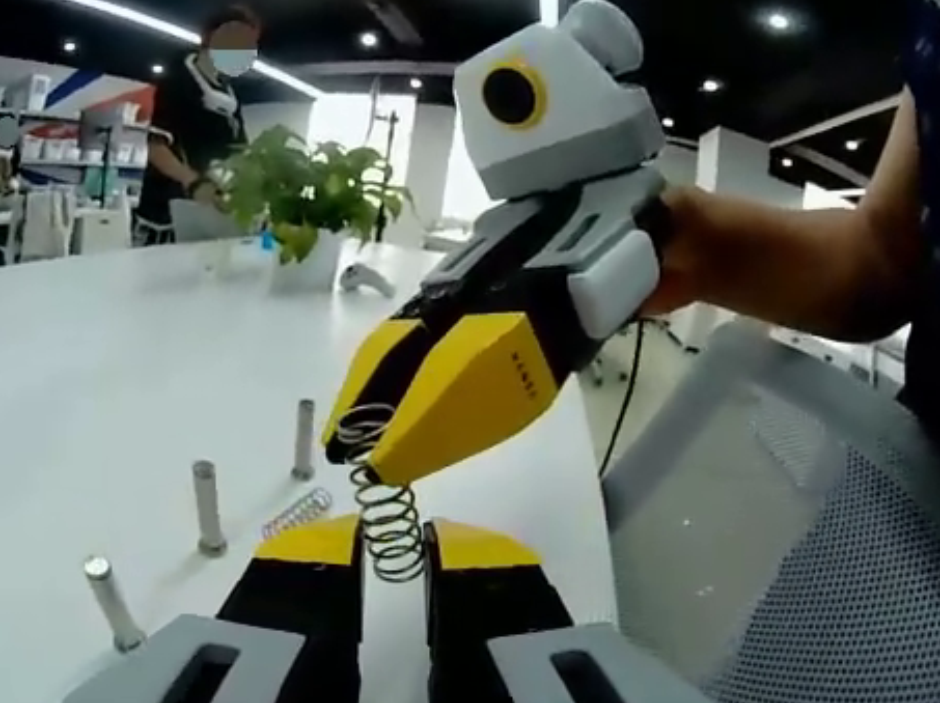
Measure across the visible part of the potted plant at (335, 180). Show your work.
Physical span ≈ 24.9 cm
Endpoints: (269, 229), (376, 151)
Span in the image = √((376 - 269)² + (229 - 151)²) = 132 px
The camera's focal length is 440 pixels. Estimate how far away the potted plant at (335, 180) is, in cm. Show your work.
Depth = focal length · physical span / span in the image = 440 · 24.9 / 132 = 83.0 cm
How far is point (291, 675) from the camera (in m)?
0.04
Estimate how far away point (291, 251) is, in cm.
80.7
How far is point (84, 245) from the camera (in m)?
2.40
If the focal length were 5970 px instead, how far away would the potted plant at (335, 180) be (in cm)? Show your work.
Depth = focal length · physical span / span in the image = 5970 · 24.9 / 132 = 1126.2 cm
